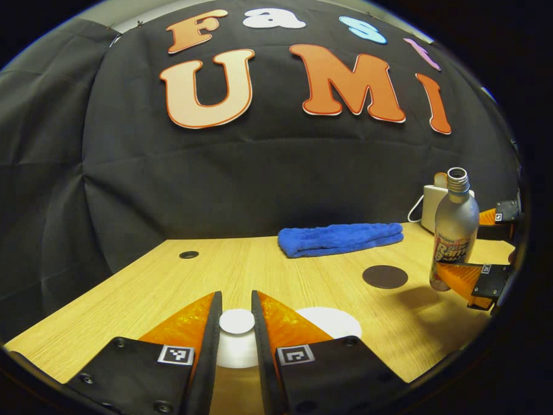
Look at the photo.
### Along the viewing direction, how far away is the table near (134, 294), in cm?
25.6 centimetres

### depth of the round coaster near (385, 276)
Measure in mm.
320 millimetres

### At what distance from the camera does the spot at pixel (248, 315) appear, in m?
0.107 metres

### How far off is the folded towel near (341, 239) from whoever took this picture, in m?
0.495 metres

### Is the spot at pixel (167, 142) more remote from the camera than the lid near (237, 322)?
yes

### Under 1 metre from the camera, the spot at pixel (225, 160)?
yes

